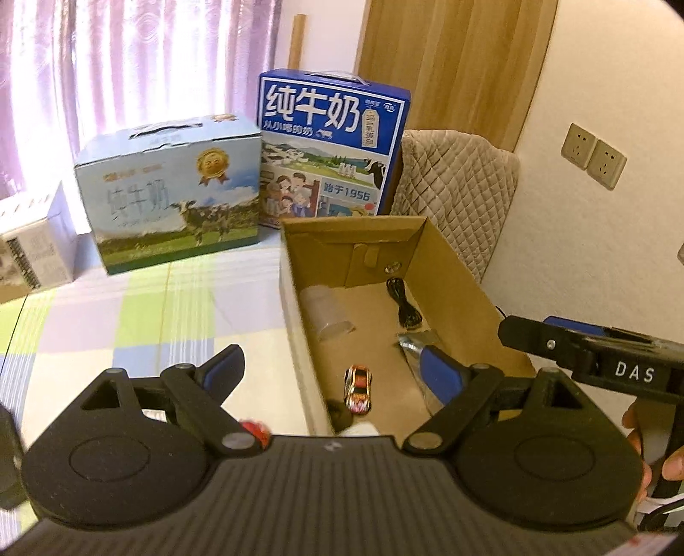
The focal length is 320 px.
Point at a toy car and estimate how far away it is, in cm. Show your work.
Position in the image: (358, 382)
Edges: (344, 390), (370, 391)
Size in pixels = sqrt((370 - 344)^2 + (391 - 390)^2) = 26 px
Real size ≈ 3.0 cm
Depth = focal length * real size / size in pixels = 320 * 3.0 / 26 = 36.9 cm
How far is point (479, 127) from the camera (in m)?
0.64
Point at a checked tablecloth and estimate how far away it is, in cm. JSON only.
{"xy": [141, 312], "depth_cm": 39.8}
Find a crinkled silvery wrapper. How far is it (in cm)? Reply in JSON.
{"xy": [412, 342], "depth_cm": 38.1}
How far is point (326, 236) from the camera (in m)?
0.42
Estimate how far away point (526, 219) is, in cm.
73.6
